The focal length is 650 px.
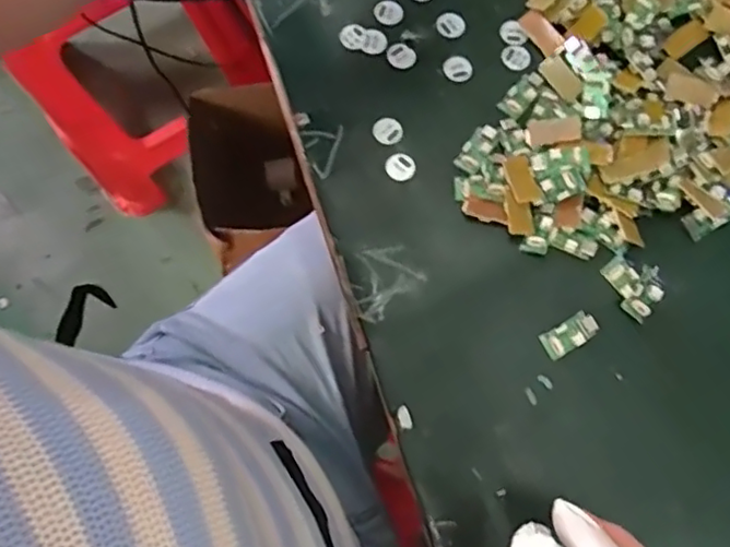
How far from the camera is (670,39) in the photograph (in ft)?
1.327

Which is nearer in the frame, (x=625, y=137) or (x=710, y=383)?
(x=710, y=383)

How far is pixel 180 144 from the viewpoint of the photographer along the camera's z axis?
1102mm

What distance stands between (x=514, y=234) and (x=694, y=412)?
14.1 cm

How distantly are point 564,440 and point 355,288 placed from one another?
14.4cm

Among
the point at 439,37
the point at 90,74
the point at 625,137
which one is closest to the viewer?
the point at 625,137

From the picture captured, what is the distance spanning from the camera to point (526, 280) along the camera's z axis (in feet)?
1.212

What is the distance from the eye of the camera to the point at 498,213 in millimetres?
377

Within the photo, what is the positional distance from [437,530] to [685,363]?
0.166 m

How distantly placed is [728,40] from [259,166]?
0.897 metres

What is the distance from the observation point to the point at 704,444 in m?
0.337

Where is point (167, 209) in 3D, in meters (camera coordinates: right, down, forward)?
(-0.360, -0.118, 1.245)

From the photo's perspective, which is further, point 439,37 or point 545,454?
point 439,37

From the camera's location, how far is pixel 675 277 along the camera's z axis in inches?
14.23

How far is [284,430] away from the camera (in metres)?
0.424

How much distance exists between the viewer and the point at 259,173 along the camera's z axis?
119.8 centimetres

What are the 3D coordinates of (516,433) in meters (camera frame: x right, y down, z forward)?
(0.084, 0.089, 0.354)

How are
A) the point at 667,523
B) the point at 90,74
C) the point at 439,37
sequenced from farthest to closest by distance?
the point at 90,74, the point at 439,37, the point at 667,523

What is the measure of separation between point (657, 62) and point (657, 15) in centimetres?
3.1

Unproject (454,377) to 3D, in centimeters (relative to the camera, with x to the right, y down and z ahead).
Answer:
(5.0, 5.9, 36.4)

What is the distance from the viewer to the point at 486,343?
0.367m

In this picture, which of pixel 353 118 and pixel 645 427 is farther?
pixel 353 118

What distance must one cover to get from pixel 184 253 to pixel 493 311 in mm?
944
